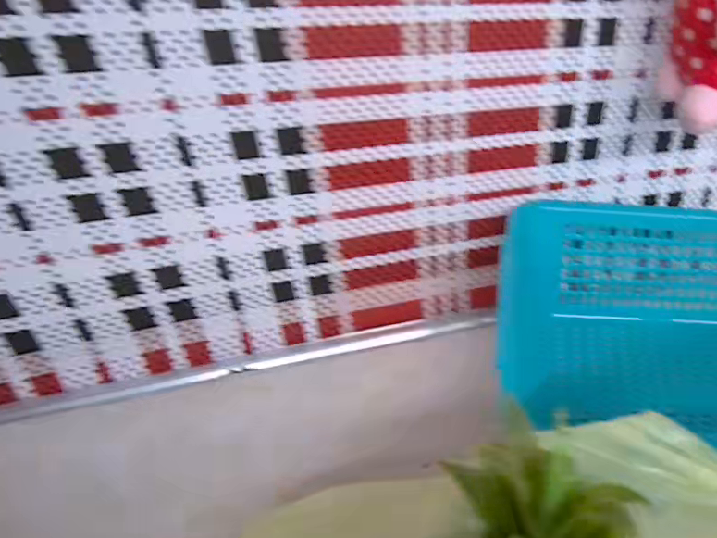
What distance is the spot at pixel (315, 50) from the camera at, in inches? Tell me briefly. 19.5 inches, roughly.
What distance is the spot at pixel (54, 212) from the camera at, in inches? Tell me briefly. 21.4 inches, roughly.
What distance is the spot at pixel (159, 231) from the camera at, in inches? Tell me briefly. 22.3 inches, roughly.
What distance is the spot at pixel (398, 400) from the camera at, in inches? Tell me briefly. 21.3 inches, roughly.
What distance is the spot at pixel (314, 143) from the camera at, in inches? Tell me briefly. 21.1 inches, roughly.
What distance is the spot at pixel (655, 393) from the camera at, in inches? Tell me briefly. 19.6 inches, roughly.
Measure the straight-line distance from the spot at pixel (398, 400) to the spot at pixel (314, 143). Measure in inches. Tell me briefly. It's about 8.0 inches.
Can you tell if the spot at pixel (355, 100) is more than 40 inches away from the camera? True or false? False
